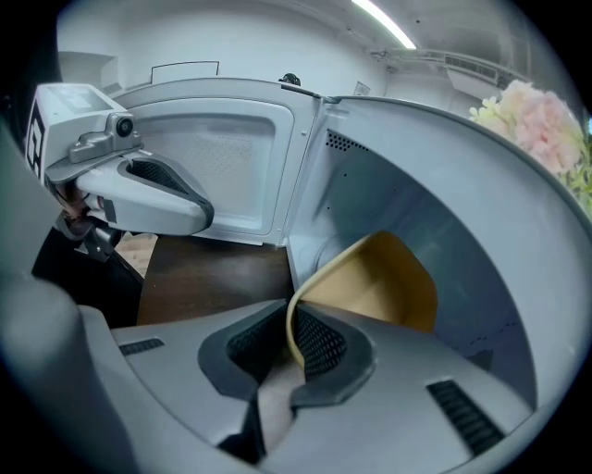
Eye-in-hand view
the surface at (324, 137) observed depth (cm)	13.3
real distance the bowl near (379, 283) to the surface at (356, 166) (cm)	16.3
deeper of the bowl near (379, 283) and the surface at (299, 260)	surface at (299, 260)
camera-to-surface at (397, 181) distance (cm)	21.5
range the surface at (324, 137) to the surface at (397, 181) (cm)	17.5
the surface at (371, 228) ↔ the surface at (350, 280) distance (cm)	20.1
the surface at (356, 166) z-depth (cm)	18.1
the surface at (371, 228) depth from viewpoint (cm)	30.0
